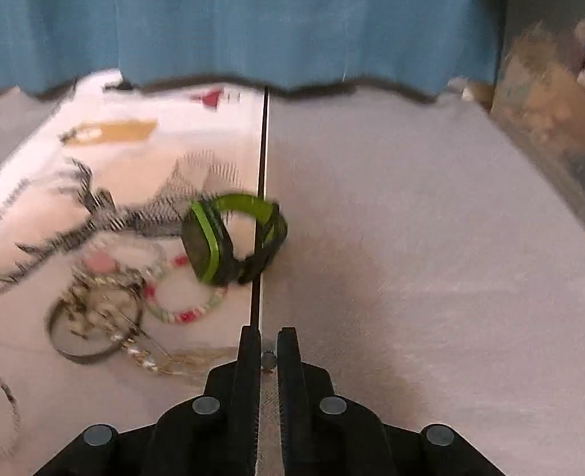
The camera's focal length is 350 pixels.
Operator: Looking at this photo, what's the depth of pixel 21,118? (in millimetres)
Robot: It's 404 millimetres away.
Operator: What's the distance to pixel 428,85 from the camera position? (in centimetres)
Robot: Roughly 45 centimetres.
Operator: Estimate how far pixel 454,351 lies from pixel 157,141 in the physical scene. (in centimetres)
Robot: The distance is about 34 centimetres.
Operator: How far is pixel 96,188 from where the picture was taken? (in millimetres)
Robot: The depth is 281 millimetres.
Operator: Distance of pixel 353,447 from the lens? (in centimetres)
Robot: Pixel 353,447 sits about 7 centimetres away.
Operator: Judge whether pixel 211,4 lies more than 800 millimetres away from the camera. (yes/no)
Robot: no
